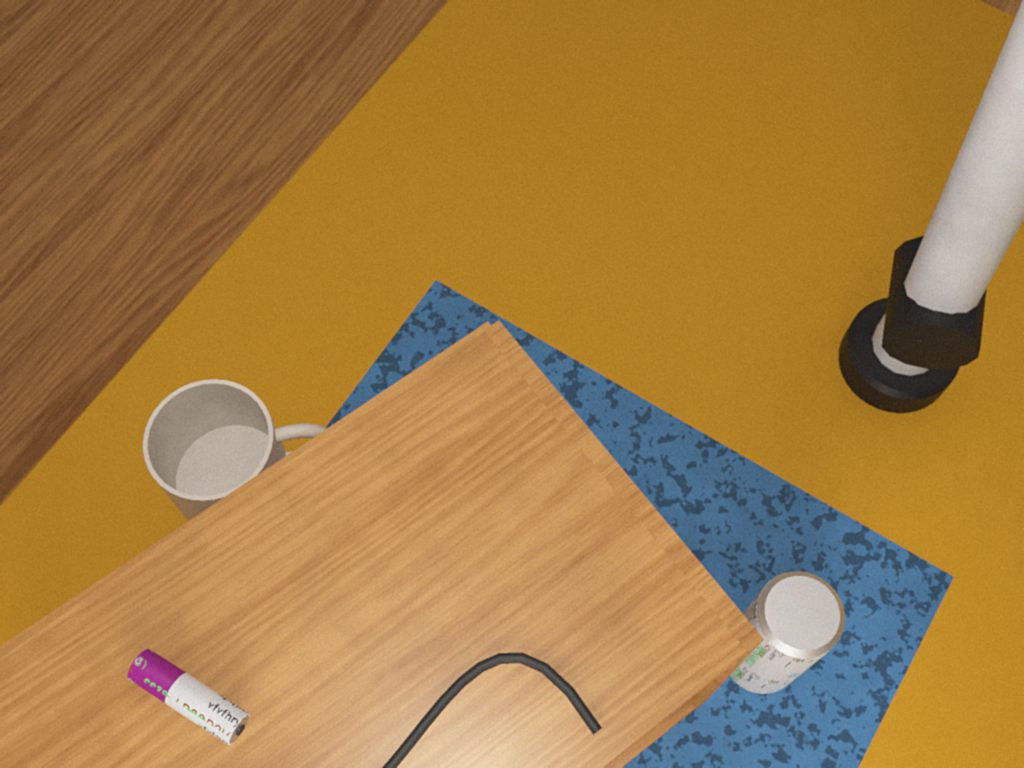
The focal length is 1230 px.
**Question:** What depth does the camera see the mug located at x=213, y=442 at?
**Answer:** about 91.8 centimeters

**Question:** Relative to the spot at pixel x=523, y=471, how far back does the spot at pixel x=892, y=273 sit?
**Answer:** about 16.6 centimeters

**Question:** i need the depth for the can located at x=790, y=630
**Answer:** about 73.4 centimeters

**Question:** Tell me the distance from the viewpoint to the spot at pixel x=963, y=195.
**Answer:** about 71.3 centimeters

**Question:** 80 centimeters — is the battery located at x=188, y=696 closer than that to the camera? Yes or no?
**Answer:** yes

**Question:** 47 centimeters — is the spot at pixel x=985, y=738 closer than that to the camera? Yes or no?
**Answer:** no

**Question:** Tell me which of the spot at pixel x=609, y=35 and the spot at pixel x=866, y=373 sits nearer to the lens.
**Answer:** the spot at pixel x=866, y=373

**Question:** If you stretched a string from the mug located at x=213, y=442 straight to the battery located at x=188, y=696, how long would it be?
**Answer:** about 31.6 centimeters

